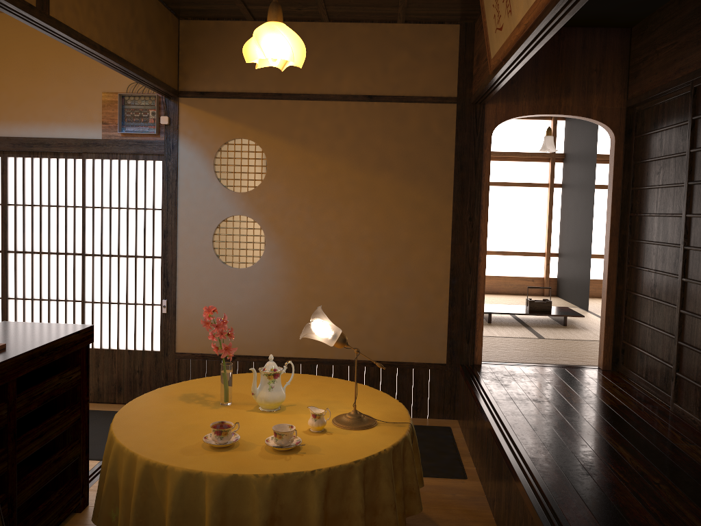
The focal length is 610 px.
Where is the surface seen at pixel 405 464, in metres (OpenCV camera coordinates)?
(0.23, 0.91, 2.51)

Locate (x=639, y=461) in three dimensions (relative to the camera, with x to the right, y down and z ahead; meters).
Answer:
(1.41, 1.05, 2.95)

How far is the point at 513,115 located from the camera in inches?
181

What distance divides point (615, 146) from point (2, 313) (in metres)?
5.01

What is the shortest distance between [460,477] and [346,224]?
6.55 feet

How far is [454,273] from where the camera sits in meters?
4.68

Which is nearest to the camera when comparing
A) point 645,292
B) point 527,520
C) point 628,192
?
point 527,520

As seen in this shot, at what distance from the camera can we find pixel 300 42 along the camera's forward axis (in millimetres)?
4678

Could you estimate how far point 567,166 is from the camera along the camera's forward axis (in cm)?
851

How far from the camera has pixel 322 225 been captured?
15.5 feet

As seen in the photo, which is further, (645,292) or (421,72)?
(421,72)

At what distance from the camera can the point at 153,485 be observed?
86.0 inches

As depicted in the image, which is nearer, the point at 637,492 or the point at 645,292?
the point at 637,492

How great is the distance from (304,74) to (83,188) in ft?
6.44

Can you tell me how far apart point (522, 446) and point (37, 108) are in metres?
4.28

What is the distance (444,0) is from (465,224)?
1611 millimetres

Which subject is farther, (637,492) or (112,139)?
(112,139)

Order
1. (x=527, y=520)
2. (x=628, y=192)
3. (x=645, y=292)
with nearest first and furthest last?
(x=527, y=520)
(x=645, y=292)
(x=628, y=192)

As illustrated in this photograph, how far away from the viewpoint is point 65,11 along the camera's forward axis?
3.02 meters

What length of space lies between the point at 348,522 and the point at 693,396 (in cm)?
237

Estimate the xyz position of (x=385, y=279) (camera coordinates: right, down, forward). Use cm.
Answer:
(27, 27, 471)

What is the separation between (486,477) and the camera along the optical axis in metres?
3.49

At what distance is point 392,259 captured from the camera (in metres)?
4.70
